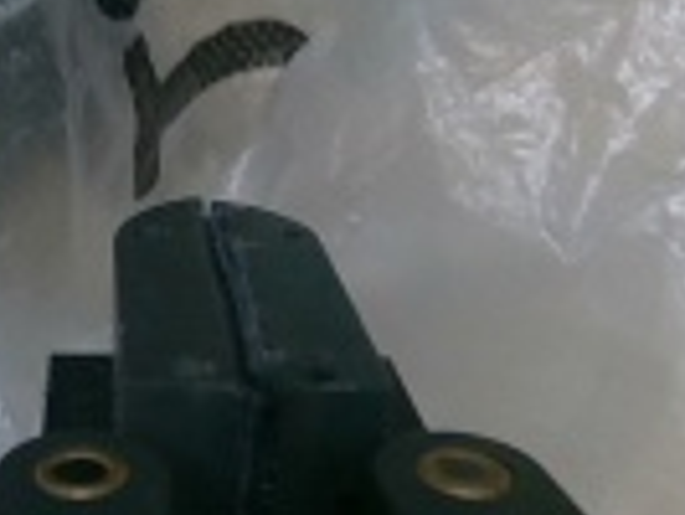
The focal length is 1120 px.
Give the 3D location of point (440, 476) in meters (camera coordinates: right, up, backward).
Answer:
(0.006, -0.014, -0.074)

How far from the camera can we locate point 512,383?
0.493ft

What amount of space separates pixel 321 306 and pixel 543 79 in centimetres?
7.5

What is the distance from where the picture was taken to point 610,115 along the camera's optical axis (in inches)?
6.11

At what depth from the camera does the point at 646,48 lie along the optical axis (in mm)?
159

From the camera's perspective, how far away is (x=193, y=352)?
0.08m

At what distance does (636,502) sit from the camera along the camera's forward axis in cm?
14.8

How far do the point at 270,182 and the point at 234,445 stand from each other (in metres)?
0.07

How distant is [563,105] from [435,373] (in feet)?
0.13

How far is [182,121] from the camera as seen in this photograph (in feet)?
0.47

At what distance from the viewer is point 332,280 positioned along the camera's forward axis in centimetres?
9.3

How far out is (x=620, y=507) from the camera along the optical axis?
14.8 cm

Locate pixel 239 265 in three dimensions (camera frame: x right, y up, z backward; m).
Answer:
(-0.009, -0.001, -0.095)

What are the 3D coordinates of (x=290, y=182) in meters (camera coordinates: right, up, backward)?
(-0.007, 0.010, -0.148)

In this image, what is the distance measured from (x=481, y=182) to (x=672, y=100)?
0.03 m

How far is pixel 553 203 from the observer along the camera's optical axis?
15.1cm
